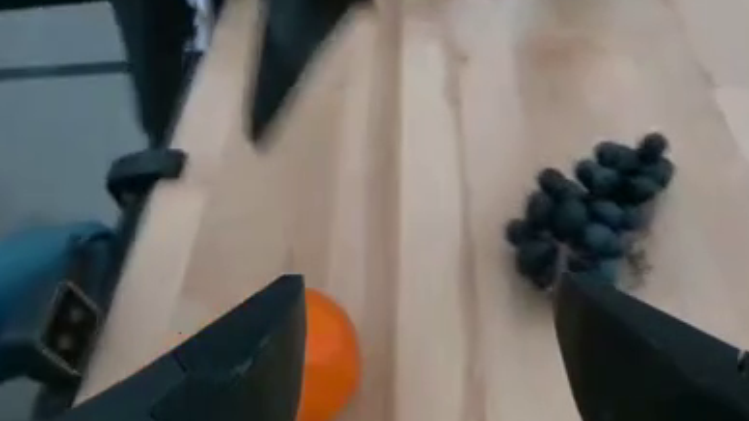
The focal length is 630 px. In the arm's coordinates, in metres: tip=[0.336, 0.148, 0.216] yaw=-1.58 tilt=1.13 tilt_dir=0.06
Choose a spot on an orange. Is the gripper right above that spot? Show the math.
Orange: pixel (334, 362)
Where the gripper would land: below the picture
Offset right in the picture ≈ -0.054 m
Offset up in the picture ≈ 0.085 m
Picture right, in the arm's axes = (cos(yaw), sin(yaw)) = (cos(-1.58), sin(-1.58)) = (-0.009, -1.000)
Picture up, in the arm's axes = (-sin(yaw), cos(yaw)) = (1.000, -0.009)
Move = offset right × picture right + offset up × picture up = -0.054 × (-0.009, -1.000) + 0.085 × (1.000, -0.009) = (0.085, 0.053) m
New position = tip + move = (0.336, 0.148) + (0.085, 0.053) = (0.421, 0.201) m
Distance to move = √(0.085² + 0.053²) = 0.100 m
Lined up (within 0.02 m)? 0.100 ≥ 0.02, so no
